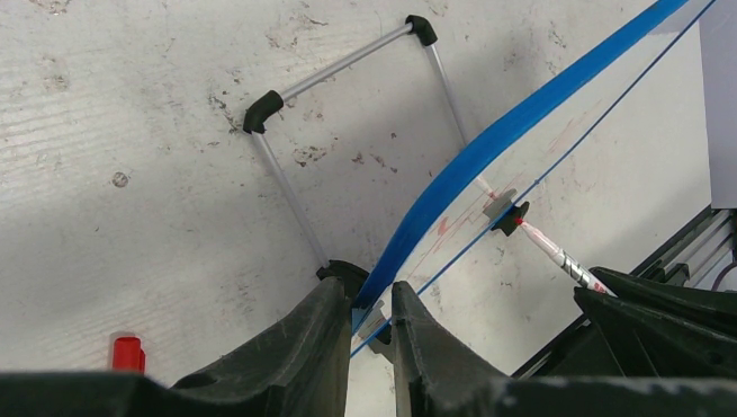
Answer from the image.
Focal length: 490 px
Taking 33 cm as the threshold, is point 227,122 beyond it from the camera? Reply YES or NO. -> NO
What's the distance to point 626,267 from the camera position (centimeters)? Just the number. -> 53.7
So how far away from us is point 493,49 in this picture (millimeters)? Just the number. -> 386
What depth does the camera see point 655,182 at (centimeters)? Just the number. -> 57.7
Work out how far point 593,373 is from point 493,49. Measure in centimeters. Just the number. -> 34.4
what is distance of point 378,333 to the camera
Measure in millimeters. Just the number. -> 300
